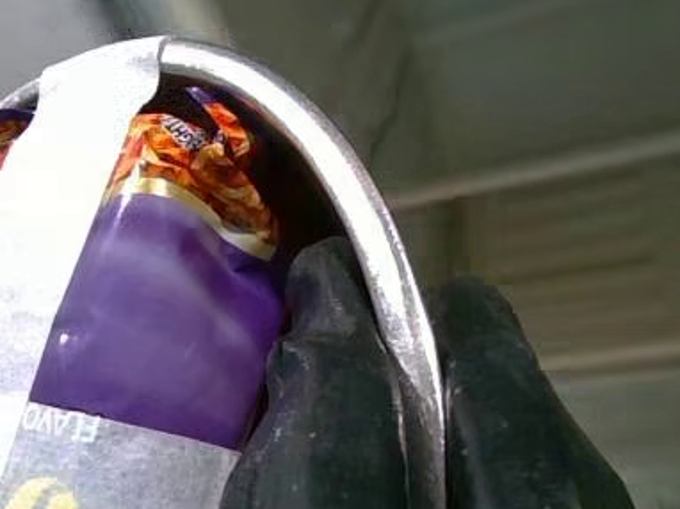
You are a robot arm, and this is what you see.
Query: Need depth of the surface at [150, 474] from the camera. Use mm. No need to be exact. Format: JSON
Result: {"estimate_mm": 91}
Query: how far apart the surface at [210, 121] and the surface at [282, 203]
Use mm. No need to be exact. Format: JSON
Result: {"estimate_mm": 17}
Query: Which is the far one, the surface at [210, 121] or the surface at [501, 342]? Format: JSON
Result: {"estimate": "surface at [210, 121]"}
